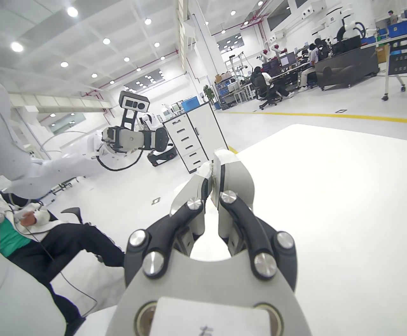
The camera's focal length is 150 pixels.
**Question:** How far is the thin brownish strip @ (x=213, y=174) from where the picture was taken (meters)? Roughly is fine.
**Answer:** 0.11 meters.

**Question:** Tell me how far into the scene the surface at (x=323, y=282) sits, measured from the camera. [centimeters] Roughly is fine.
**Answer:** The surface at (x=323, y=282) sits about 18 centimeters away.

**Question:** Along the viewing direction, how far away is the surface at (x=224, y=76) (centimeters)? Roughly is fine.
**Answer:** It's 462 centimeters away.

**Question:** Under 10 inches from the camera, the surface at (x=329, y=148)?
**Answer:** no

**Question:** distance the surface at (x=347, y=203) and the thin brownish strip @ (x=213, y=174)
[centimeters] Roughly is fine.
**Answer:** About 29 centimeters.

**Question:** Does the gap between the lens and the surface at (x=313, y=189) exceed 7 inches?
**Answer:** yes

